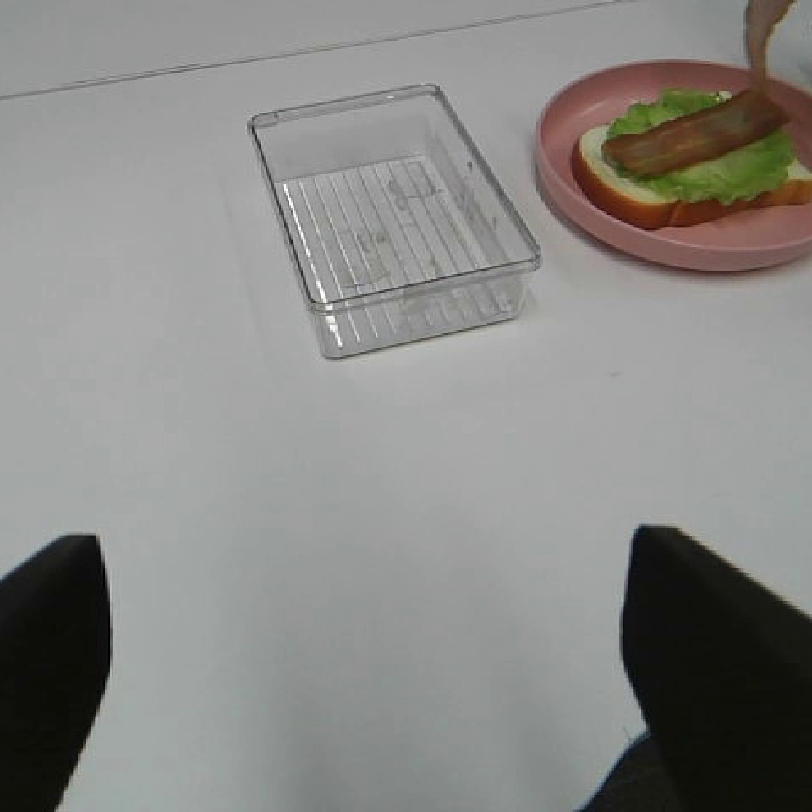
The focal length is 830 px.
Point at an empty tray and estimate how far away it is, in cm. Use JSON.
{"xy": [393, 222], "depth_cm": 55.4}
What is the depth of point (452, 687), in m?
0.353
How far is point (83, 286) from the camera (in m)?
0.518
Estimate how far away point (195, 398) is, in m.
0.459
